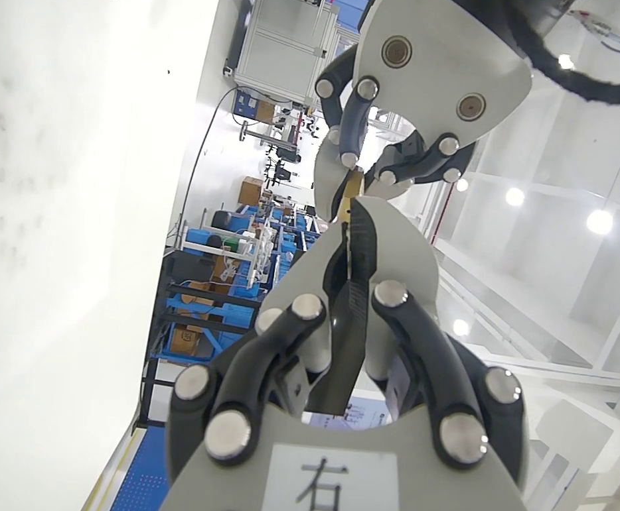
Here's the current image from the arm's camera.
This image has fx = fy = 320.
Depth comparison of the key @ (356, 184) and the surface at (399, 490): the farther is the key @ (356, 184).
In camera coordinates, the surface at (524, 313) has a depth of 378.5 cm.
The surface at (99, 59) has a depth from the camera of 21.9 cm.
The surface at (205, 163) is at a depth of 311.4 cm.
Looking at the surface at (8, 88) and the surface at (303, 101), the one further back is the surface at (303, 101).
